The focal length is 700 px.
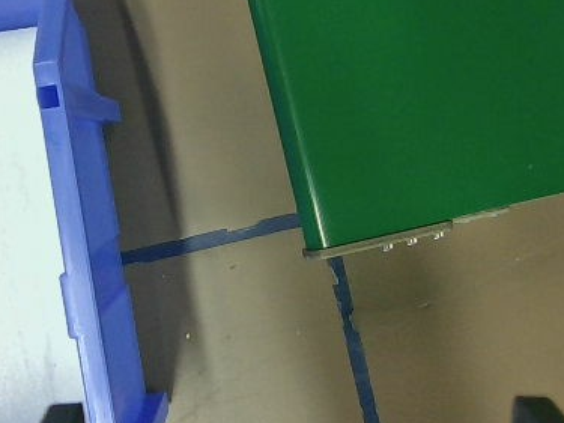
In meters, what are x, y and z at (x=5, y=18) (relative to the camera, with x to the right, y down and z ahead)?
(-0.164, -0.114, 0.399)

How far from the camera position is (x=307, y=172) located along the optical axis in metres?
0.38

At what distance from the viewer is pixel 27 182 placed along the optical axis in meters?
0.41

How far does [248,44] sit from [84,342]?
0.22 m

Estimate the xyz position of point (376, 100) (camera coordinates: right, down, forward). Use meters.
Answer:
(0.051, -0.060, 0.377)

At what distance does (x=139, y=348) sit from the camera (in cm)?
44.4

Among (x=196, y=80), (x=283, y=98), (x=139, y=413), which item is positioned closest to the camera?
(x=283, y=98)

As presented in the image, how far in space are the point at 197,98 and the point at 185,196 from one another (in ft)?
0.21

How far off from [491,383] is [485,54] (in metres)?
0.21

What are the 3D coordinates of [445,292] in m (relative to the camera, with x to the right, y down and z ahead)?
(0.105, 0.052, 0.459)

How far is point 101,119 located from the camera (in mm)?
388

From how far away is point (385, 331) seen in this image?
0.46m

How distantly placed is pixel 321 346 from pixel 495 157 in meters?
0.17

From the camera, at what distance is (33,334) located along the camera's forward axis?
0.42 meters

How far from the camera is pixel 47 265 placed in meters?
0.42

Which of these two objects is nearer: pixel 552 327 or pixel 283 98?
pixel 283 98

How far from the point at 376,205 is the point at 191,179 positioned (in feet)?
0.42

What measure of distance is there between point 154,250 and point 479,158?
20.6cm

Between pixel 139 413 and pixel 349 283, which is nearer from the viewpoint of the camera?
pixel 139 413

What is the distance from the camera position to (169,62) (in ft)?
1.44

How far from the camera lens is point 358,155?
0.38 metres

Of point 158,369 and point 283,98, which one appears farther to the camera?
point 158,369

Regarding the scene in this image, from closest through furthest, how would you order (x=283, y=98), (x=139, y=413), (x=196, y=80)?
(x=283, y=98) → (x=139, y=413) → (x=196, y=80)
